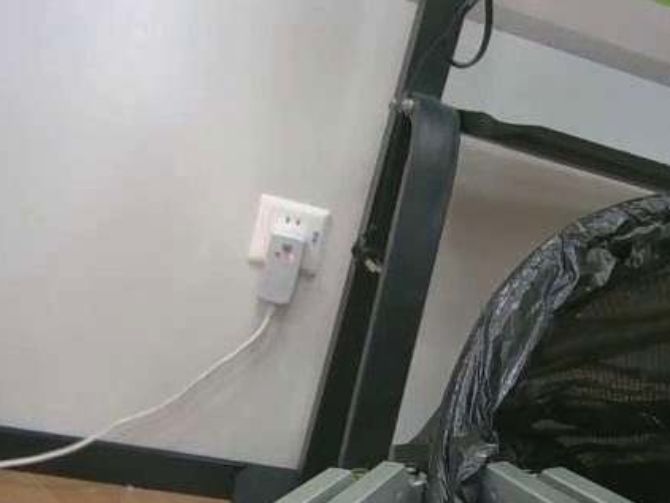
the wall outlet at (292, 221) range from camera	77.7 centimetres
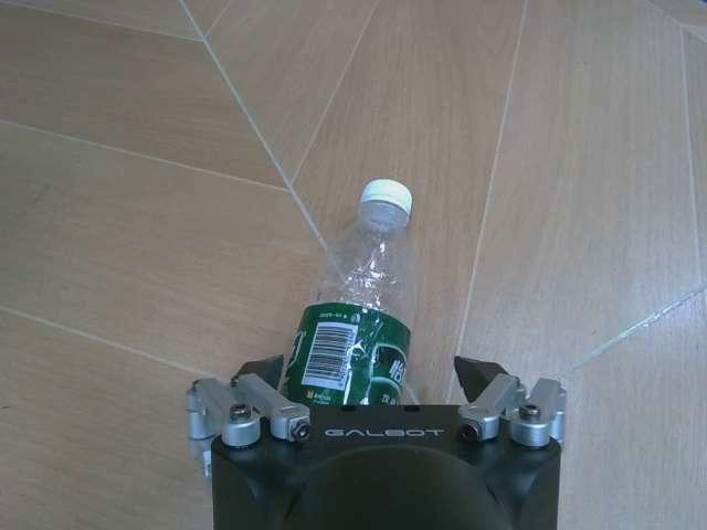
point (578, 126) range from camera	32.3 centimetres
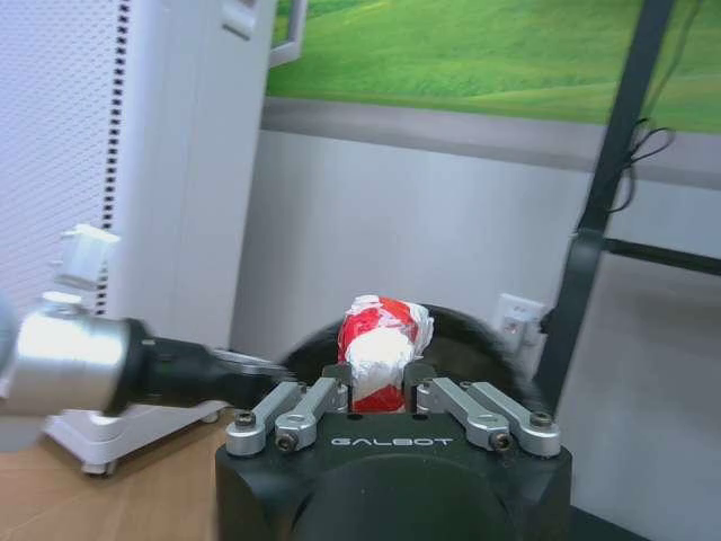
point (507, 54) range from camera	84.4 centimetres
